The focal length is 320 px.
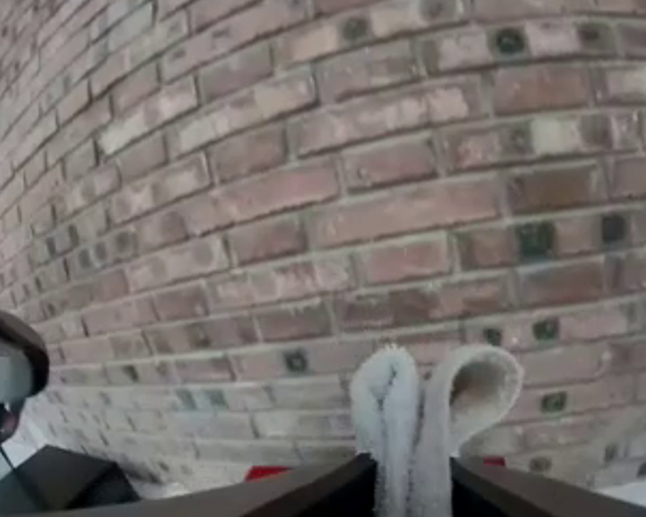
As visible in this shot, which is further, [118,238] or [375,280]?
[118,238]

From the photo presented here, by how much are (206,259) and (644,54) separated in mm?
646

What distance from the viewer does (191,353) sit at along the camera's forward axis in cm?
54.6

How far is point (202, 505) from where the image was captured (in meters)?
0.060

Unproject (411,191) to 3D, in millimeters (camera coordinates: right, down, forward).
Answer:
(101, -81, 371)

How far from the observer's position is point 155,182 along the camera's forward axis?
1.655ft

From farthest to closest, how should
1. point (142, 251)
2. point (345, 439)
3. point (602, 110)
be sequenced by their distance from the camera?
point (142, 251), point (345, 439), point (602, 110)

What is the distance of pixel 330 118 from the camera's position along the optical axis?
0.391m

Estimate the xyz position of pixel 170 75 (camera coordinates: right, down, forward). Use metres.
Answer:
(-0.238, -0.273, 0.465)

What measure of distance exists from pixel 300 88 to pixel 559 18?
32.2 centimetres

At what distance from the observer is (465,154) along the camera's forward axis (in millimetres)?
341

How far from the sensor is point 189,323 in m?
0.532

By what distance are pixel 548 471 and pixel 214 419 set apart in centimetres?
59.5

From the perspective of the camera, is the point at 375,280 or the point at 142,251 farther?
the point at 142,251

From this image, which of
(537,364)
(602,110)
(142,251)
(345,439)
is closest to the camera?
(602,110)

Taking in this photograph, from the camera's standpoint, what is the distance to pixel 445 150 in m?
0.348

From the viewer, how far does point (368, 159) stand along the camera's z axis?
0.383 metres

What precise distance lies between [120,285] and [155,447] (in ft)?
1.268

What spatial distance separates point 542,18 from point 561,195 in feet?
0.710

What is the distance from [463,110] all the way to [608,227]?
22.4cm

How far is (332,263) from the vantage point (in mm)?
422

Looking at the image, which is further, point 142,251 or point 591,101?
point 142,251

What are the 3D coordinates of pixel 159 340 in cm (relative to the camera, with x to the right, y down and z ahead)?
(-29.8, 13.9, 56.9)
